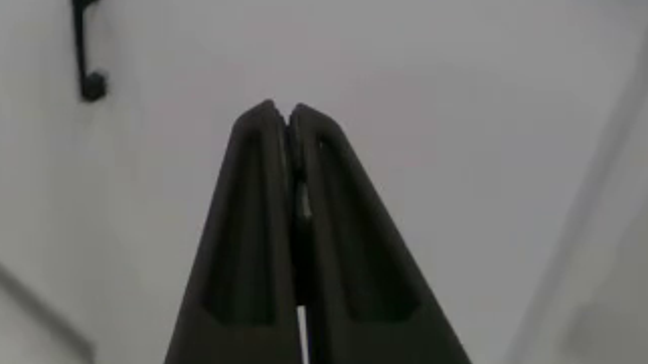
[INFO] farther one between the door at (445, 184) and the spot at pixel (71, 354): The spot at pixel (71, 354).
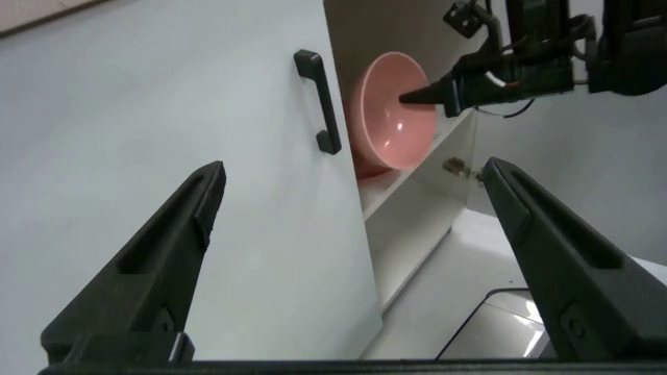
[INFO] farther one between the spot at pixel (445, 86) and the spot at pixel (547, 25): The spot at pixel (445, 86).
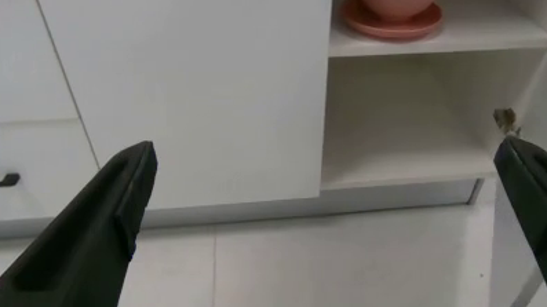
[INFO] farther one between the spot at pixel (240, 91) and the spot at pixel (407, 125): The spot at pixel (407, 125).
